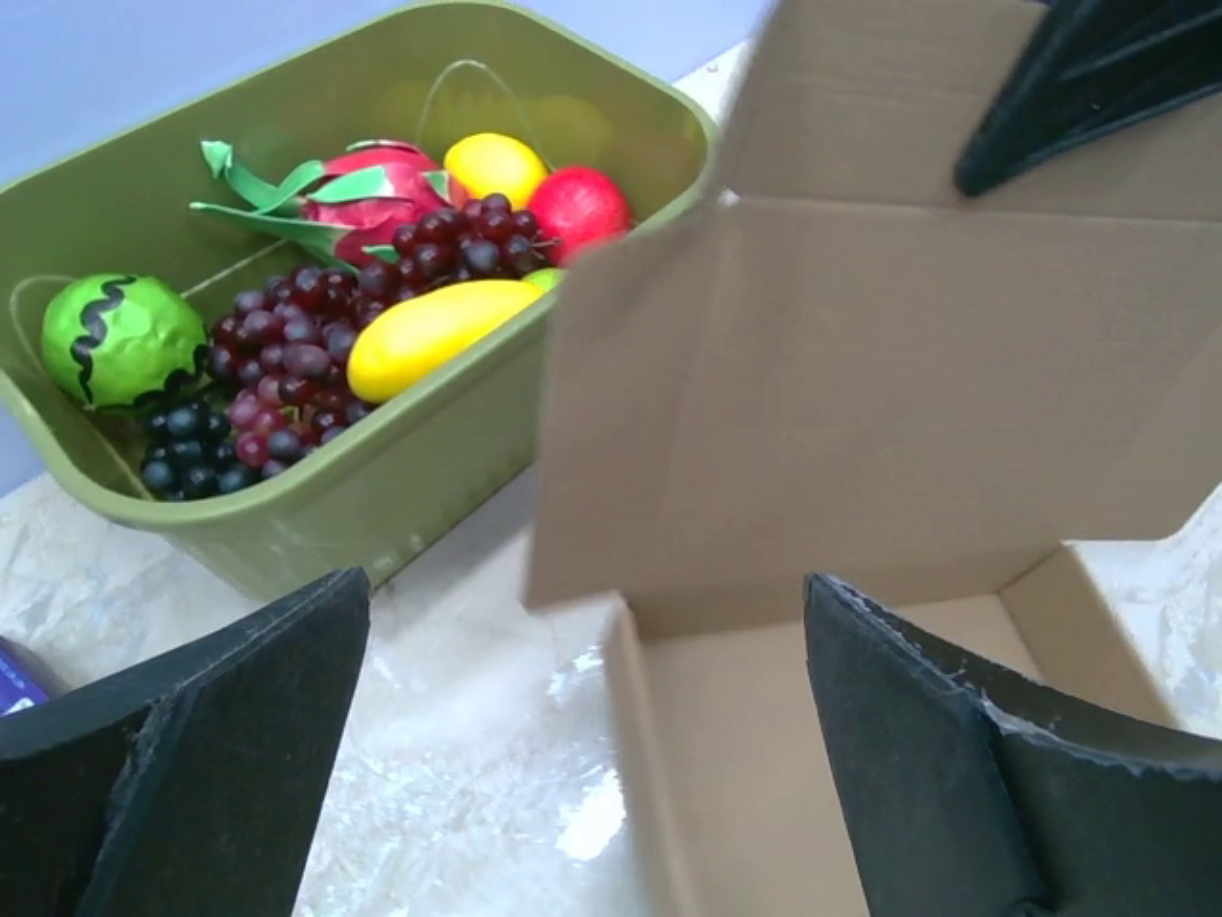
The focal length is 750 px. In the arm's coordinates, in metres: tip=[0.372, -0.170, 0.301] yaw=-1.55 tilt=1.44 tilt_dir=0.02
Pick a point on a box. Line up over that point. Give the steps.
Box: at (898, 383)
Going straight down, the gripper lands at: (614, 822)
Gap right in the picture ≈ 0.111 m
Gap up in the picture ≈ 0.118 m
Picture right, in the arm's axes = (cos(yaw), sin(yaw)) = (cos(-1.55), sin(-1.55)) = (0.021, -1.000)
Picture up, in the arm's axes = (-sin(yaw), cos(yaw)) = (1.000, 0.021)
Move = gap right · picture right + gap up · picture up = 0.111 · (0.021, -1.000) + 0.118 · (1.000, 0.021) = (0.120, -0.109) m
Goal = tip + move = (0.372, -0.170) + (0.120, -0.109) = (0.492, -0.279) m
Distance to move = √(0.120² + (-0.109)²) = 0.162 m
Lined up before moving (within 0.02 m)? 0.162 ≥ 0.02, so no
